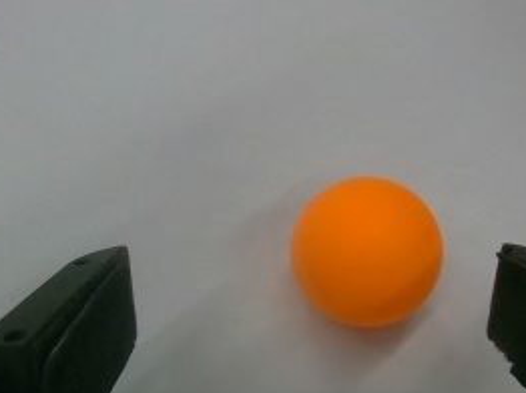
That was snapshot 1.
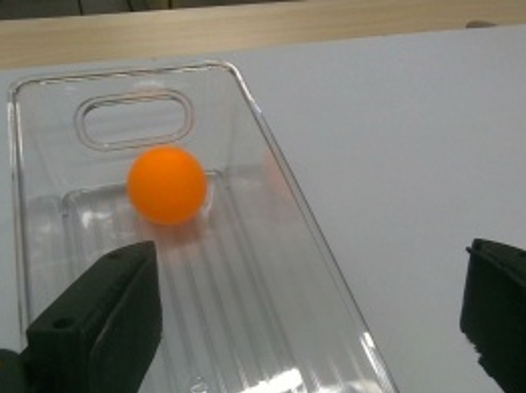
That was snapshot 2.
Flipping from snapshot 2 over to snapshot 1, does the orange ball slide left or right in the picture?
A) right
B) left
A
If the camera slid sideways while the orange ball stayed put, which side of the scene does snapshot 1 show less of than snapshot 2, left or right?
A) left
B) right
B
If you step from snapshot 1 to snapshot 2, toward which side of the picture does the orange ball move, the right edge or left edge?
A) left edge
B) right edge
A
